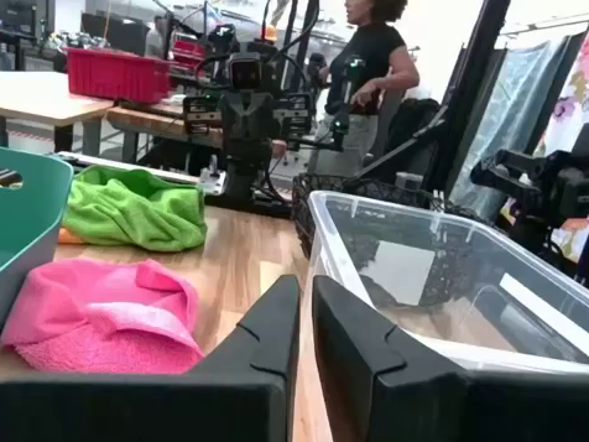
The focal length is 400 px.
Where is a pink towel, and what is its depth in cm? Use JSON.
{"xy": [103, 315], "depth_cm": 29.9}
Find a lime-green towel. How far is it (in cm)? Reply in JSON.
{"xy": [128, 209], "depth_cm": 52.3}
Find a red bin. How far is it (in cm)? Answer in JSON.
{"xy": [111, 74], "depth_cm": 194.2}
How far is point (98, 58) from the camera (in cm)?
192.2
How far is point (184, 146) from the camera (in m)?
2.037
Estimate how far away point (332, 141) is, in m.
1.876
